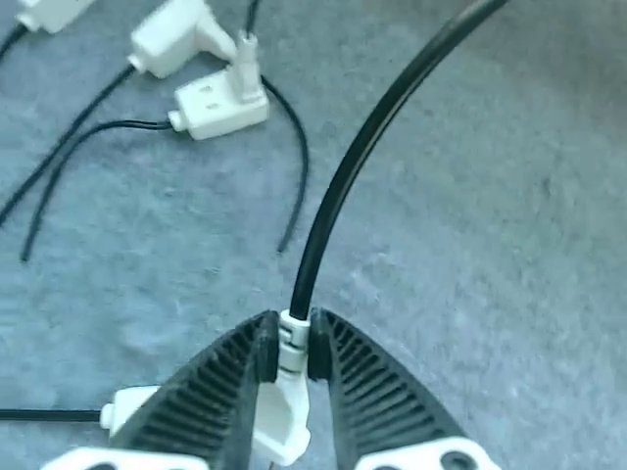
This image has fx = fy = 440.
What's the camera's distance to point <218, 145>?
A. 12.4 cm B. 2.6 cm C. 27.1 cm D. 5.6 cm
C. 27.1 cm
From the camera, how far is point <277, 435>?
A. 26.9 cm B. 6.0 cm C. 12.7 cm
C. 12.7 cm
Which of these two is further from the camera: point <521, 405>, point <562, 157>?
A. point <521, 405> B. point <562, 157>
B. point <562, 157>
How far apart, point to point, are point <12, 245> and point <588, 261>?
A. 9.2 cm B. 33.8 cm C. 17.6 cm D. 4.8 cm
B. 33.8 cm
